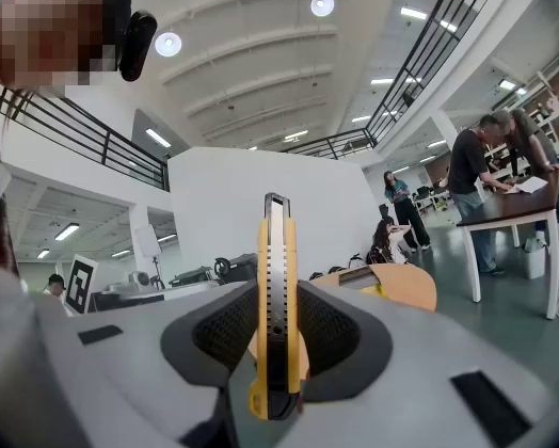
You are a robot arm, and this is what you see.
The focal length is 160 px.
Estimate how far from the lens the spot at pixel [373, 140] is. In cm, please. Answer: About 477.6 centimetres
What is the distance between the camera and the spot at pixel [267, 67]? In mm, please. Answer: About 4024 millimetres
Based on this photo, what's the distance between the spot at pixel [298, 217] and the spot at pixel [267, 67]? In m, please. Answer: About 5.310 metres
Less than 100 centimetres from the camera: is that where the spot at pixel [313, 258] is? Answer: No
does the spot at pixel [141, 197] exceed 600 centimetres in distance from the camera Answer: No
